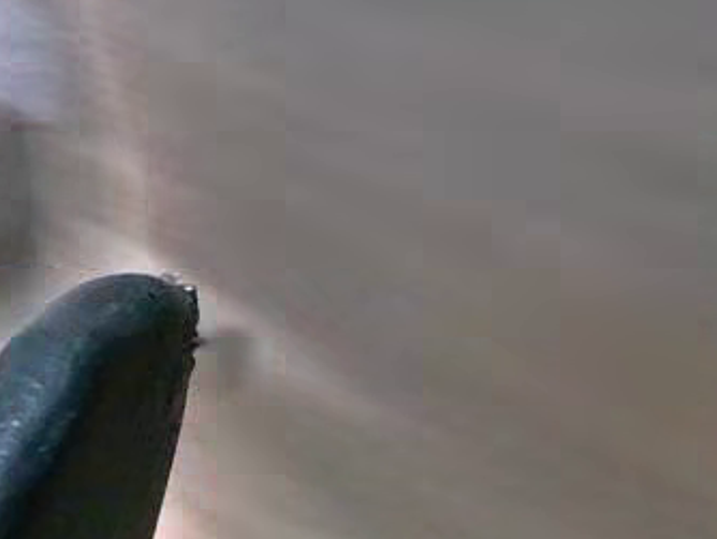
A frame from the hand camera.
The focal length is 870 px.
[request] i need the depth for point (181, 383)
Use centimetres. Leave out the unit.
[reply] 11.3
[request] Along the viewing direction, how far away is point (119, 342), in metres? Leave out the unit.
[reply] 0.081
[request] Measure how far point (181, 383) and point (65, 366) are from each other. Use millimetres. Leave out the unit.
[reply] 41
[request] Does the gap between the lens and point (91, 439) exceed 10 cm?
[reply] nope
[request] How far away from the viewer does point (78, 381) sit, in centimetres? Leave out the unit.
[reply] 7.3
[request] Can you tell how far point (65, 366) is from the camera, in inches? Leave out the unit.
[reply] 2.9
